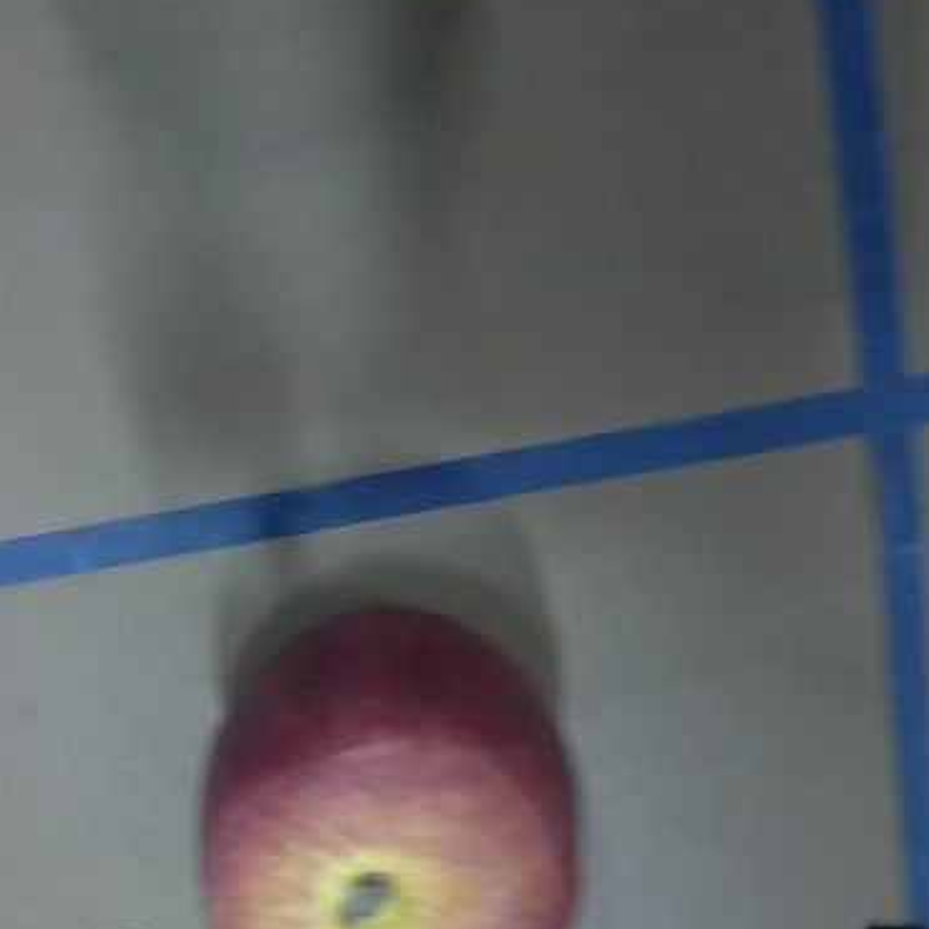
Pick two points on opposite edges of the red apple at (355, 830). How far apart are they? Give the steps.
Real span: about 6.7 cm
Endpoints: (205, 830), (575, 830)
Span in the image = 575 - 205 = 370 px
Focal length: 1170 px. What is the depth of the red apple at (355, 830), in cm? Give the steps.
Distance = focal length * real span / span in the image = 1170 * 6.7 / 370 = 21.2 cm
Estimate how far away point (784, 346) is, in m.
0.214
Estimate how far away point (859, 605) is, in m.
0.229
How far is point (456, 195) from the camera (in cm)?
20.6
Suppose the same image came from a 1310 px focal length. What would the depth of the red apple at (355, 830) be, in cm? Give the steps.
Distance = focal length * real span / span in the image = 1310 * 6.7 / 370 = 23.7 cm
